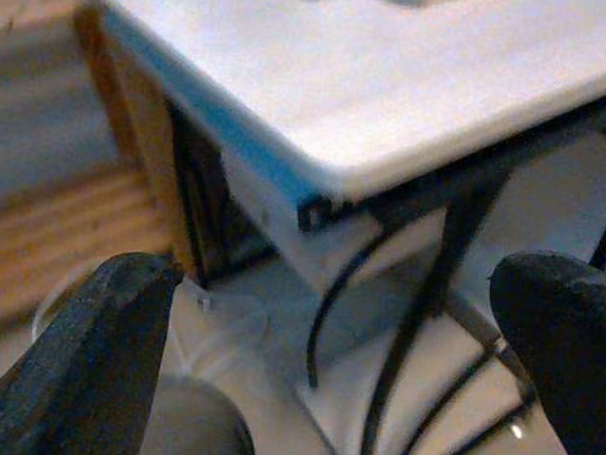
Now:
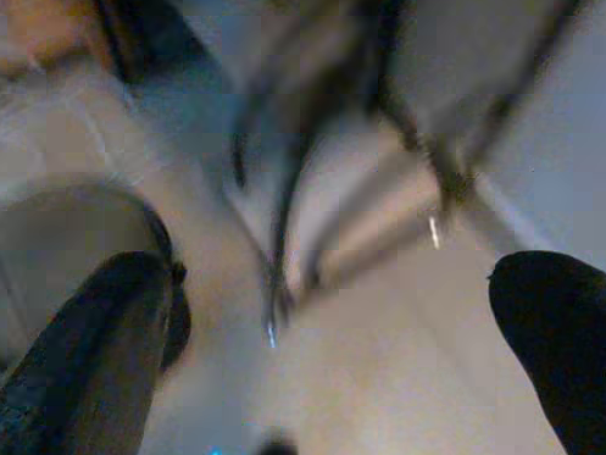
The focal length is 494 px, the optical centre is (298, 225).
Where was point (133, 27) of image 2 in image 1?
[217, 243]
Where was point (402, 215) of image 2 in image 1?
[482, 417]
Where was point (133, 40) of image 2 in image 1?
[216, 254]
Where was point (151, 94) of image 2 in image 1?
[227, 300]
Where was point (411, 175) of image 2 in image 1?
[489, 376]
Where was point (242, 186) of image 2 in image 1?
[315, 387]
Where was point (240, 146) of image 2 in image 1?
[315, 348]
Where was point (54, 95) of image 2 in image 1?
hidden
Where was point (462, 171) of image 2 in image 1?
hidden
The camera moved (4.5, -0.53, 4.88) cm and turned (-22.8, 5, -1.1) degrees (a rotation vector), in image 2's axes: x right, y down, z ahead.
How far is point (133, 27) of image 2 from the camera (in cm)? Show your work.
In image 1: (217, 243)
Lens distortion: small
Without the rotation = (217, 243) rotated by (22.8, -5, 1.1) degrees = (166, 34)
Disparity in x = 166 − 133 = 33 px
Pixels from centre = 166 − 298 = -132 px
Depth = (focal length × move right − pixels from centre × move ahead) / disparity = (494 × 4.5 − (-132) × 4.88) / 33 = (2223 − (-644.16)) / 33 = 2867.16 / 33 = 86.9 cm
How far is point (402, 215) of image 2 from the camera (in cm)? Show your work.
In image 1: (482, 417)
Lens distortion: small
Without the rotation = (482, 417) rotated by (22.8, -5, 1.1) degrees = (422, 212)
Disparity in x = 422 − 402 = 20 px
Pixels from centre = 422 − 298 = 124 px
Depth = (focal length × move right − pixels from centre × move ahead) / disparity = (494 × 4.5 − 124 × 4.88) / 20 = (2223 − 605.12) / 20 = 1617.88 / 20 = 80.9 cm
